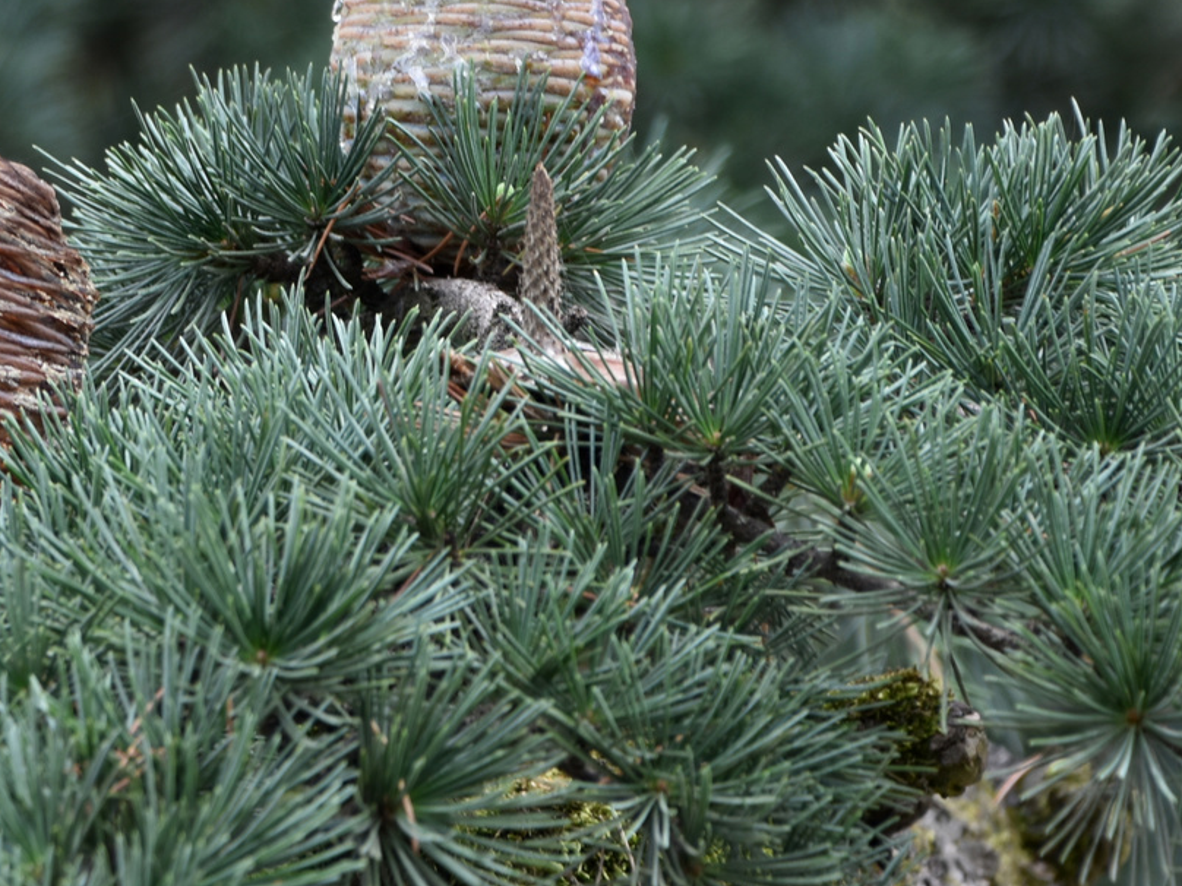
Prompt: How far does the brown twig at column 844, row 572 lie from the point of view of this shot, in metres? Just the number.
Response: 0.420

